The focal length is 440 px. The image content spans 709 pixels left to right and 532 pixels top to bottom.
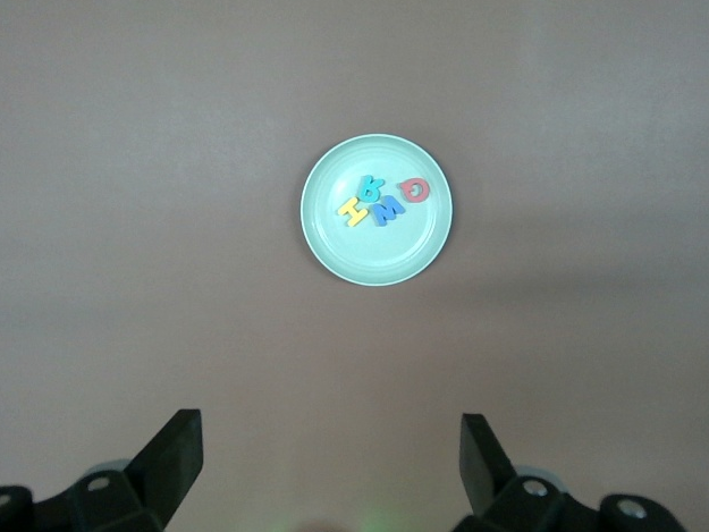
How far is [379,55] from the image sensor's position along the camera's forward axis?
56.4 centimetres

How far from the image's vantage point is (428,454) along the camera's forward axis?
2.219ft

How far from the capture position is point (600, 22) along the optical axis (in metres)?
0.552

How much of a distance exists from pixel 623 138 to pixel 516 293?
0.816 ft

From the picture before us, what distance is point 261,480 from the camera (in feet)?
2.266

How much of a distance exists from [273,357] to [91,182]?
1.151 ft

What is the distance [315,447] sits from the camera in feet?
2.223

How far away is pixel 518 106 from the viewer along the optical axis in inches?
22.58

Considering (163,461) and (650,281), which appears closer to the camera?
(163,461)

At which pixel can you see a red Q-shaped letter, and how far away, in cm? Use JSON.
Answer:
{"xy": [414, 191], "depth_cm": 59.1}

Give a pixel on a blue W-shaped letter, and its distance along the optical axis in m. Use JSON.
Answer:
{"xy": [389, 207], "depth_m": 0.595}

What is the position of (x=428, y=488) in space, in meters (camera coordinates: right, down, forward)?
(0.117, 0.352, 0.689)

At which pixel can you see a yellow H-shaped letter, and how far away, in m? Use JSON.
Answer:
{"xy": [352, 207], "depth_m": 0.593}

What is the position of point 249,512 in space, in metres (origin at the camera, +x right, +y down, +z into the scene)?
(-0.170, 0.397, 0.702)

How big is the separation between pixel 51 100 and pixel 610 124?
0.740m

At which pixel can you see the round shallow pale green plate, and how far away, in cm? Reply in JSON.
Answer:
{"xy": [322, 236], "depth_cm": 60.2}

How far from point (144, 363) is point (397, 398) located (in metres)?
0.382

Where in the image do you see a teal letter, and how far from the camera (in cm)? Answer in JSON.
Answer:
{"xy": [373, 188], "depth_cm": 58.8}

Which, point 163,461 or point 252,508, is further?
point 252,508

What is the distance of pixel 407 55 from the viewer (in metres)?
0.564

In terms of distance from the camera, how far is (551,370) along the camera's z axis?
64.7 cm

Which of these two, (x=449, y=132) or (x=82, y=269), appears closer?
(x=449, y=132)
